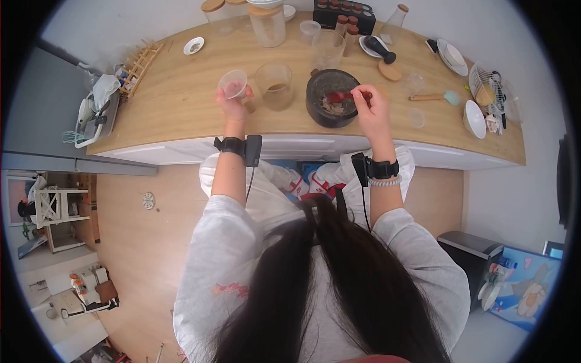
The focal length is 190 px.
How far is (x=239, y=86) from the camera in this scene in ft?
1.246

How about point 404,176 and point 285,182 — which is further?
point 285,182

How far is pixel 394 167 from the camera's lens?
0.321 metres

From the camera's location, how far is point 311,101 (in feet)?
1.296

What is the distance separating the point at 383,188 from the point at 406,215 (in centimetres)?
7.6

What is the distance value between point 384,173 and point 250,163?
0.905ft

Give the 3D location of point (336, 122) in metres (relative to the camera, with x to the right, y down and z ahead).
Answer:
(0.124, -0.152, 0.441)

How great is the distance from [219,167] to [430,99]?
700 millimetres

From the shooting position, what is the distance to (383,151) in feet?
1.013

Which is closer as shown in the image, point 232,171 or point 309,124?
point 232,171

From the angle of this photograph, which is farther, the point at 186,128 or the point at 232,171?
the point at 186,128

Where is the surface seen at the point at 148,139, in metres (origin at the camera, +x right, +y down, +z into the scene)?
(-0.489, -0.155, 0.516)

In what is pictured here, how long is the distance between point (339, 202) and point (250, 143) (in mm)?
274

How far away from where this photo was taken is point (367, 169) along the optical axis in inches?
14.01

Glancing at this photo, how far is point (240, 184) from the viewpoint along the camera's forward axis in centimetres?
39.8

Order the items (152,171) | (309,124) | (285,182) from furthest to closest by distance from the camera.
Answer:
(152,171)
(285,182)
(309,124)

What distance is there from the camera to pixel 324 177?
79.9cm

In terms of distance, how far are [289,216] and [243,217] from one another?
14.5 cm

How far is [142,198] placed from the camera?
135.1 centimetres

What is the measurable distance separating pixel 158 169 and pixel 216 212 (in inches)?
55.44

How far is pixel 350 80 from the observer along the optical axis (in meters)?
0.383

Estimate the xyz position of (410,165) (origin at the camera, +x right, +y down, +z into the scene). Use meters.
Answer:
(0.407, -0.059, 0.517)

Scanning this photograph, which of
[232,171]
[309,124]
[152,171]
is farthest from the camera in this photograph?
[152,171]
